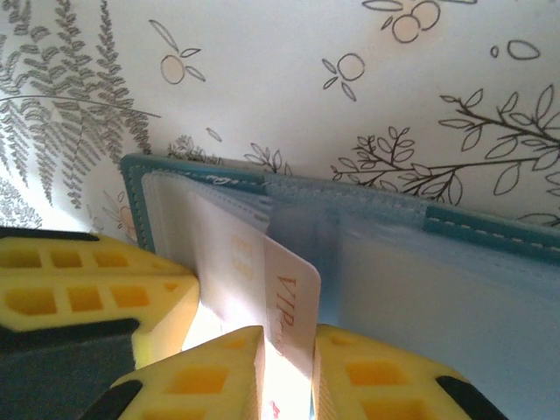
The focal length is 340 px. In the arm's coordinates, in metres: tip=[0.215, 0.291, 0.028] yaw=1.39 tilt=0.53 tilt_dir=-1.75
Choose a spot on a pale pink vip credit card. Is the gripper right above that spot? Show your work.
Pale pink vip credit card: pixel (255, 283)
Where the gripper would land: (286, 339)
Gap right in the picture ≈ -0.011 m
Gap up in the picture ≈ 0.013 m
Picture right, in the arm's axes = (cos(yaw), sin(yaw)) = (cos(1.39), sin(1.39)) = (0.180, 0.984)
Picture up, in the arm's axes = (-sin(yaw), cos(yaw)) = (-0.984, 0.180)
Move = gap right × picture right + gap up × picture up = -0.011 × (0.180, 0.984) + 0.013 × (-0.984, 0.180) = (-0.015, -0.008) m
Target = tip + move = (0.215, 0.291) + (-0.015, -0.008) = (0.200, 0.283) m
Distance to move = √((-0.015)² + (-0.008)²) = 0.017 m
Lined up (within 0.02 m)? 0.017 < 0.02, so yes
